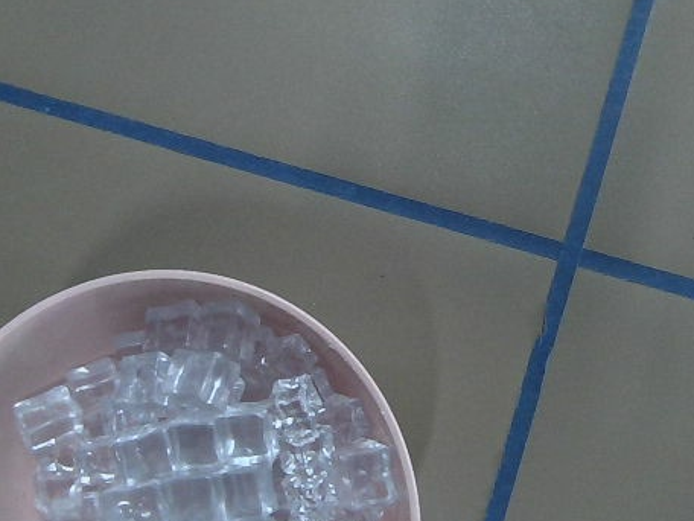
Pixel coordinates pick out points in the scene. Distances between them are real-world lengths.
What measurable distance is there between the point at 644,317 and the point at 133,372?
25.2 cm

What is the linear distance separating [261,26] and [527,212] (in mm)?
174

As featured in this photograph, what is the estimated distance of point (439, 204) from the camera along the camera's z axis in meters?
0.37

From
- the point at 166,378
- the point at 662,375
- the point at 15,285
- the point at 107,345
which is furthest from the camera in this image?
the point at 15,285

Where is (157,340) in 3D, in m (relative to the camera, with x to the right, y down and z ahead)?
(-0.085, 0.036, 0.317)

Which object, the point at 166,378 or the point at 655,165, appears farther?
the point at 655,165

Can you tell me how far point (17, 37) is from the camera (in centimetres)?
39.1

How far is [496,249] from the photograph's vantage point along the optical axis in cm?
36.5

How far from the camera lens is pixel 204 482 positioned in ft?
1.02

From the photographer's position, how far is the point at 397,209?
37.0 centimetres

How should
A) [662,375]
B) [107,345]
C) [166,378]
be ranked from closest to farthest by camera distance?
[166,378] → [107,345] → [662,375]

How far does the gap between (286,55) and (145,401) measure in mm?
193

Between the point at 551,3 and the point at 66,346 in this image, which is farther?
the point at 551,3

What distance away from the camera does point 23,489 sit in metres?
0.33

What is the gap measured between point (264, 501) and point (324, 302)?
0.11 meters

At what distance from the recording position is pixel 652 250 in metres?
0.36

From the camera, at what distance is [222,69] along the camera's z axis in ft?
1.25

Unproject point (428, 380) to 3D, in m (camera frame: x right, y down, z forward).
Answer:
(0.042, 0.062, 0.364)

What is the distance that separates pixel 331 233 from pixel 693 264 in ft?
0.62

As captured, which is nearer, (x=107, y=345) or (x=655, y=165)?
(x=107, y=345)

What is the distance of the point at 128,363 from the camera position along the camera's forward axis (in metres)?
0.32

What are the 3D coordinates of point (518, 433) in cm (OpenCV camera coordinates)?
(8.8, 8.9, 35.9)

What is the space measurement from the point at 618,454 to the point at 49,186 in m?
0.33
